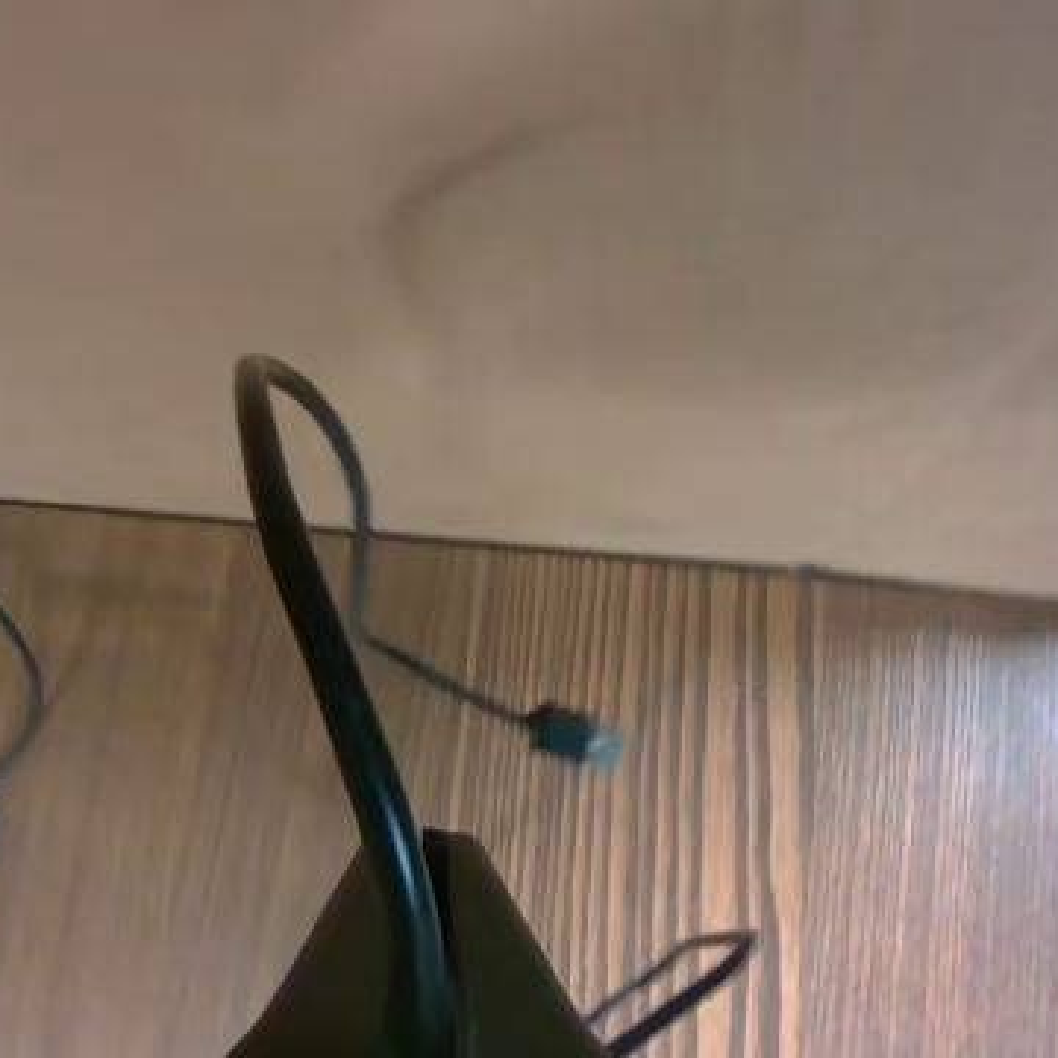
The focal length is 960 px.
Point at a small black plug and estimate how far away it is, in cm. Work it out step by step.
Pixel: (568, 736)
Endpoints: (528, 721), (618, 749)
Size in the image = √((618 - 528)² + (749 - 721)²) = 94 px
True size ≈ 4.0 cm
Distance = focal length × true size / size in the image = 960 × 4.0 / 94 = 40.9 cm
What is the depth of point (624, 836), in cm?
39.9
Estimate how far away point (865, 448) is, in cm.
24.0
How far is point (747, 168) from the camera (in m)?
0.13
